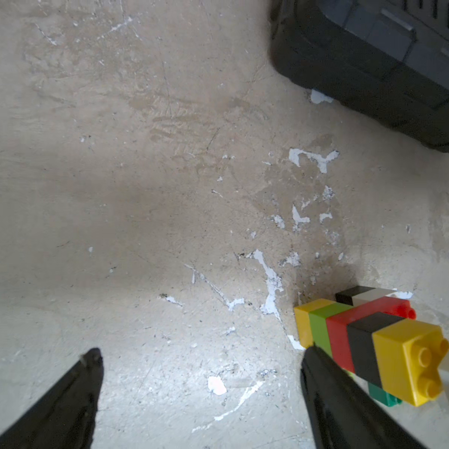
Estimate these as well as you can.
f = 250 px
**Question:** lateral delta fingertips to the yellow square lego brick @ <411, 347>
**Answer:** right: 10.8 centimetres

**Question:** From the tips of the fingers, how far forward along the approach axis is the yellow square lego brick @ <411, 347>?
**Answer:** 2.9 centimetres

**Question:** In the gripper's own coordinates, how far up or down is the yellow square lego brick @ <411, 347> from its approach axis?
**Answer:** down: 2.9 centimetres

